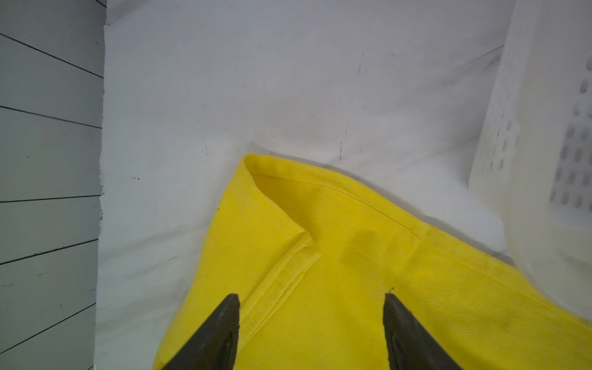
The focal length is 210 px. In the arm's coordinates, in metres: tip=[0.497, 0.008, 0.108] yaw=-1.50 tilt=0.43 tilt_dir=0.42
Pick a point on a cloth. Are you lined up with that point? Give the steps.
Cloth: pixel (311, 245)
Going straight down, the gripper lands at: (314, 239)
Gap right in the picture ≈ -0.003 m
Gap up in the picture ≈ -0.005 m
Picture right, in the arm's axes = (cos(yaw), sin(yaw)) = (cos(-1.50), sin(-1.50)) = (0.071, -0.997)
Picture up, in the arm's axes = (-sin(yaw), cos(yaw)) = (0.997, 0.071)
Move = gap right * picture right + gap up * picture up = -0.003 * (0.071, -0.997) + (-0.005) * (0.997, 0.071) = (-0.005, 0.003) m
Goal = tip + move = (0.497, 0.008) + (-0.005, 0.003) = (0.492, 0.011) m
Distance to move = sqrt((-0.005)^2 + 0.003^2) = 0.006 m
Lined up (within 0.02 m)? 0.006 < 0.02, so yes
